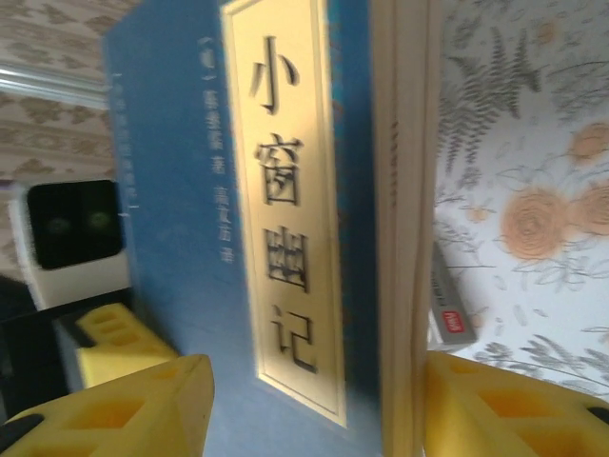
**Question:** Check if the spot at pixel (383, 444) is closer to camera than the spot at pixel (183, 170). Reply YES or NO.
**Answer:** YES

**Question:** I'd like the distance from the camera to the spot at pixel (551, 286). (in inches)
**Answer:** 8.6 inches

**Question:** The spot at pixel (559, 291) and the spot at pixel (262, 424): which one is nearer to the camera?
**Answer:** the spot at pixel (262, 424)

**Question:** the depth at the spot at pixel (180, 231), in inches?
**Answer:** 4.6 inches

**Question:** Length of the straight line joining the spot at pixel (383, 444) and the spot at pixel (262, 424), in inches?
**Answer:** 1.7 inches

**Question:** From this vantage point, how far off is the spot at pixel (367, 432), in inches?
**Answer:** 3.1 inches

